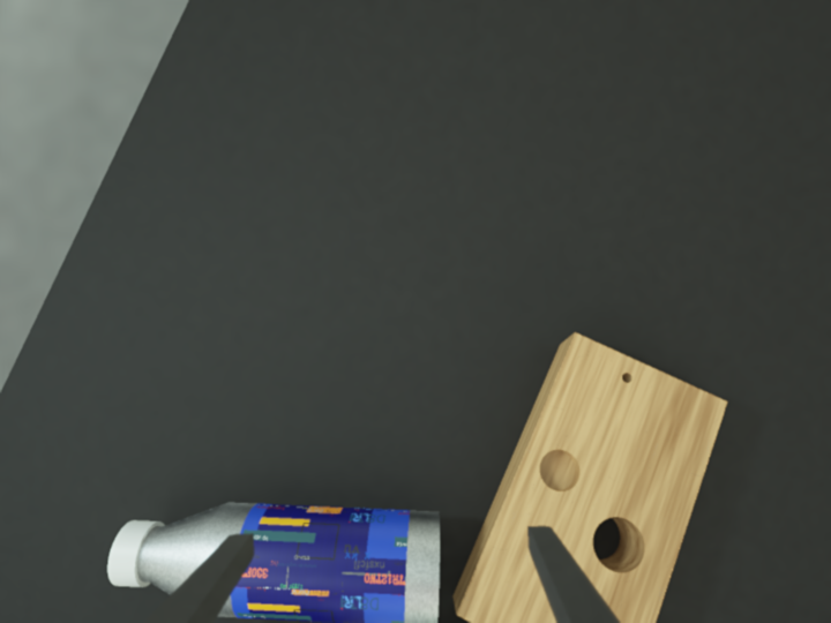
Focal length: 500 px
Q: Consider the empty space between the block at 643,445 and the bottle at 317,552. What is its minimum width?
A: 0.01m
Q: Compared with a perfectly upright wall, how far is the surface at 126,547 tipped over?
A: 71°
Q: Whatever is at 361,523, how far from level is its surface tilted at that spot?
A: 54°
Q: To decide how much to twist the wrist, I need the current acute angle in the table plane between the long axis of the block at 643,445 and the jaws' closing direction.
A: 62°
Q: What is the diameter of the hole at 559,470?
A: 0.02m
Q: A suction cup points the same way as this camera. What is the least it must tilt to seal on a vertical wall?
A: 74°
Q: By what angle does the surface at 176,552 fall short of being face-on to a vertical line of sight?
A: 26°
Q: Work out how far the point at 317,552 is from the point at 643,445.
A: 0.17m
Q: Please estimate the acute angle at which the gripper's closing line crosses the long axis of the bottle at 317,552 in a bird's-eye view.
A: 4°
